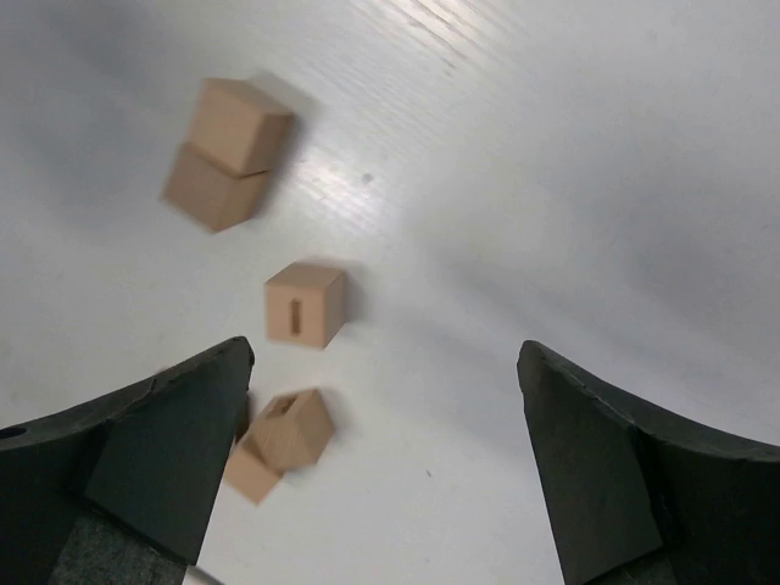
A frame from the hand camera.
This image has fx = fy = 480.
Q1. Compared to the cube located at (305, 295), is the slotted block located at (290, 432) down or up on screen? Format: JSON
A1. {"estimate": "down"}

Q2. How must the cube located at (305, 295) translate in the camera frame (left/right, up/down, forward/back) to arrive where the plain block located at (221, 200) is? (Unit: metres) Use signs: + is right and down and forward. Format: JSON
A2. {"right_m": -0.034, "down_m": -0.040, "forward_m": -0.009}

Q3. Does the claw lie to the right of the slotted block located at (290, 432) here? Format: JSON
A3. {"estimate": true}

